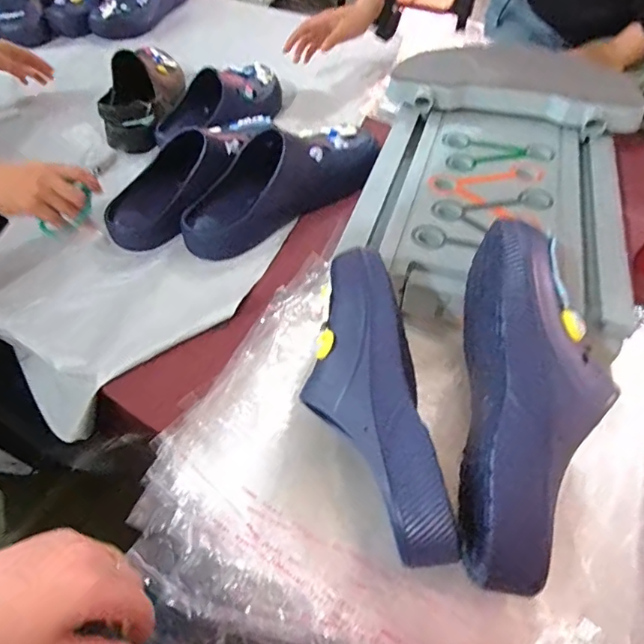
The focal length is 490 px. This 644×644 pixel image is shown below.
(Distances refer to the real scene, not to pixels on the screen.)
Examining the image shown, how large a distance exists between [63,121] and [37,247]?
1.220 feet

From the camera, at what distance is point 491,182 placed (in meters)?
0.624

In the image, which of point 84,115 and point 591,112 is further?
point 84,115

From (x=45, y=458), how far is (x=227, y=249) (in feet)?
2.531

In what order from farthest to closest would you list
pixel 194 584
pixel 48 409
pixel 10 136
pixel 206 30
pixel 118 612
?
pixel 206 30, pixel 10 136, pixel 48 409, pixel 194 584, pixel 118 612

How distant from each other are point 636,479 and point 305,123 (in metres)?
0.741

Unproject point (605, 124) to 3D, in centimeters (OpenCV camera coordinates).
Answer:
(38.0, -26.7, 67.3)

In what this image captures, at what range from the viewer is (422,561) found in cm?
35.1

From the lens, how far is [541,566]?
337 mm

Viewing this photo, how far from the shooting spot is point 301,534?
1.290ft

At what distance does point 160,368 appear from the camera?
0.544m

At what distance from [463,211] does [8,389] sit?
0.833 metres

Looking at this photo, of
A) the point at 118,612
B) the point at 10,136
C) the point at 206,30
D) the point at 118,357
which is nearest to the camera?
the point at 118,612

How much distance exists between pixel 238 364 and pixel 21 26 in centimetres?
105.8

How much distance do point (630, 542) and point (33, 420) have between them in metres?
1.006

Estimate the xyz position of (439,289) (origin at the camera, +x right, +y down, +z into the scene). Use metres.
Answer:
(0.125, -0.036, 0.534)

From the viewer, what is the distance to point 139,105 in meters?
0.794

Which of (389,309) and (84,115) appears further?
(84,115)

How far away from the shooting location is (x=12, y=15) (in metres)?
1.017

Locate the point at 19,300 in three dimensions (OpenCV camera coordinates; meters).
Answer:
(-0.394, -0.029, 0.616)

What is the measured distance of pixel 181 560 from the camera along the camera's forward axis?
38.3 centimetres

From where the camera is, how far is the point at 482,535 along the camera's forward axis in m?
0.333

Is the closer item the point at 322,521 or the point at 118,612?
the point at 118,612
